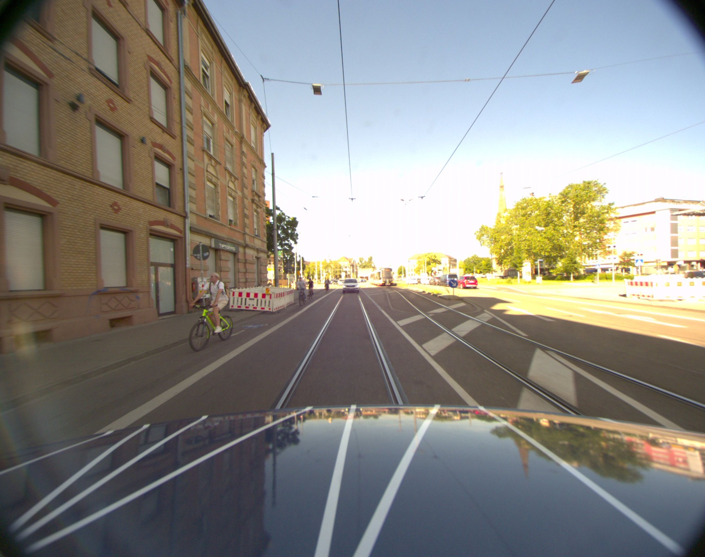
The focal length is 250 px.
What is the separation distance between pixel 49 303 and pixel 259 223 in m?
15.0

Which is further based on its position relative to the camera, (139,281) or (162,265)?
(162,265)

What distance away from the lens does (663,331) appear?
22.7ft

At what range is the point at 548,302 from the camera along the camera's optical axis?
48.2ft

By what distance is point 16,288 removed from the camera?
227 inches

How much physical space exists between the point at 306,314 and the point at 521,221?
61.6m

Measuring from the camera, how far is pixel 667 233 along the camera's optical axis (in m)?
54.6

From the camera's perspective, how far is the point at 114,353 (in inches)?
233

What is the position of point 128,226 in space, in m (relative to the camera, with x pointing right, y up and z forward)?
(-7.75, 1.87, 8.53)

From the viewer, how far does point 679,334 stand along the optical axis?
6.56 m

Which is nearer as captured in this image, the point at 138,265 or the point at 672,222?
the point at 138,265

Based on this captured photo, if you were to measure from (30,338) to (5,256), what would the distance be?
76.7 inches

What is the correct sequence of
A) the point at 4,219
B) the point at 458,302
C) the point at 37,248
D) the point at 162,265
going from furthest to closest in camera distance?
the point at 458,302 > the point at 162,265 > the point at 37,248 > the point at 4,219

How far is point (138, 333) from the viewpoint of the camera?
26.1 feet

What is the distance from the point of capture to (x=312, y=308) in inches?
571

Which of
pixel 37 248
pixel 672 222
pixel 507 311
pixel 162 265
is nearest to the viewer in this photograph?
pixel 37 248

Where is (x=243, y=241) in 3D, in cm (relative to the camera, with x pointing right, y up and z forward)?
(-776, 280, 1747)

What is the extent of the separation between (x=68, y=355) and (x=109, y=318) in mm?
2337

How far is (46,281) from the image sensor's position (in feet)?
20.5

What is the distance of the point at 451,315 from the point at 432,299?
22.6ft

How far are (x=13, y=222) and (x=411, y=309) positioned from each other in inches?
509

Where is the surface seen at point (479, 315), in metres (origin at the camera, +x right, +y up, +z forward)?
(5.11, -1.40, 10.11)

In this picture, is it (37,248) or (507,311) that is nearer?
(37,248)
